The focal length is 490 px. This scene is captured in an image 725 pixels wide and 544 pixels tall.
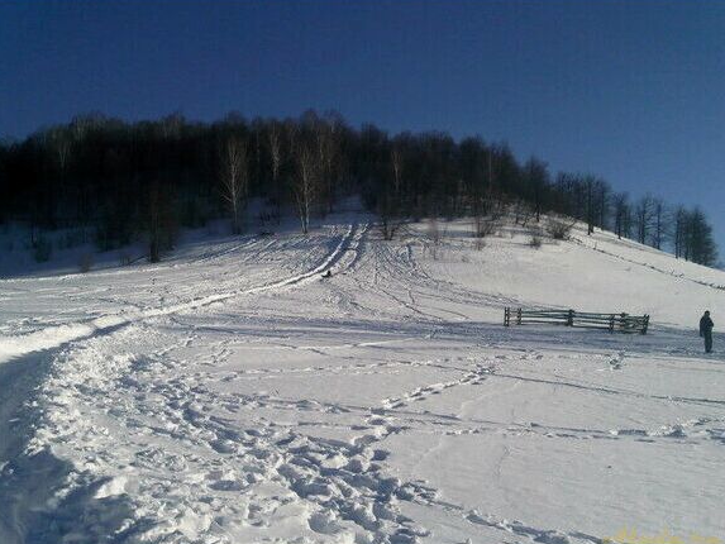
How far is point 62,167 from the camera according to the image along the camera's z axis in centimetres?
6924

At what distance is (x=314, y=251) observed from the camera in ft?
158

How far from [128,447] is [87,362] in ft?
20.4

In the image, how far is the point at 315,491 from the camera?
21.5 ft

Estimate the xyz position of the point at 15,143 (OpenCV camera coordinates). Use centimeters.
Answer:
(-5662, -2098, 7887)

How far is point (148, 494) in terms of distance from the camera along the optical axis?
588 cm

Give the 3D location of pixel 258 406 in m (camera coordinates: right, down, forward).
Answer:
(-2.17, 2.82, 10.12)

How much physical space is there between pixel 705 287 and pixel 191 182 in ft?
208

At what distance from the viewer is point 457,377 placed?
13.8 meters

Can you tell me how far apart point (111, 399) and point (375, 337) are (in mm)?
11642

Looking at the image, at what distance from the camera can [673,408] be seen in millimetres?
11541

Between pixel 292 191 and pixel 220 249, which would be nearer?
pixel 220 249

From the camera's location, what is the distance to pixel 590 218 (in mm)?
68633

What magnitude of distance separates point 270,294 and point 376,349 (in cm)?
1467

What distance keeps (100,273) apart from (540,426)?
34582 millimetres

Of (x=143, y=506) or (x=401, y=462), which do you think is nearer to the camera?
(x=143, y=506)

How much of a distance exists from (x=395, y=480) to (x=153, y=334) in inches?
520

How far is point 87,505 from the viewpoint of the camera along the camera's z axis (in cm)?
556

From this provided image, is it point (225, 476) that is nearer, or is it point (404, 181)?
point (225, 476)

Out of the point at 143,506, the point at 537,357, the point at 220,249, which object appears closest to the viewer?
the point at 143,506

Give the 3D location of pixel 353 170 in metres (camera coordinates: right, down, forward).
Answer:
(-1.37, -15.62, 74.61)

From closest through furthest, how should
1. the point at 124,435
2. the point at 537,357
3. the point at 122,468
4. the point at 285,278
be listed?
the point at 122,468 → the point at 124,435 → the point at 537,357 → the point at 285,278

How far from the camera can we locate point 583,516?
615 centimetres
